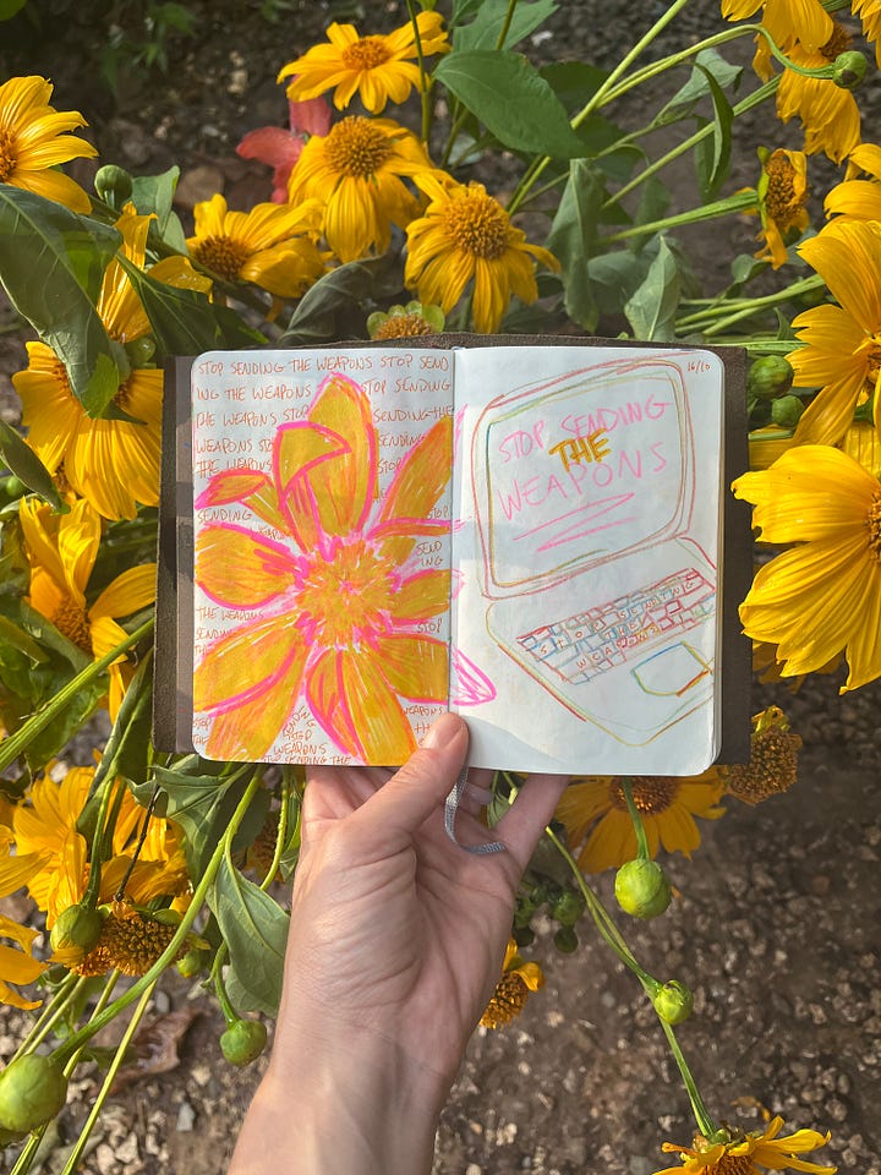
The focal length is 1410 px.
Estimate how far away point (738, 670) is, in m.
0.473
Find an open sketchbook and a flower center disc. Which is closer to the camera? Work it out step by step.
Open sketchbook: at (457, 555), depth ~ 46.6 cm
Flower center disc: at (477, 224), depth ~ 51.6 cm
Depths: 46.6 < 51.6
Closer to the camera: open sketchbook
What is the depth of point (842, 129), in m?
0.504
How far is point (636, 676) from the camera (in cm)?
46.3
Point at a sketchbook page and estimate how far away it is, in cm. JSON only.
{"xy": [586, 559], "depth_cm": 46.0}
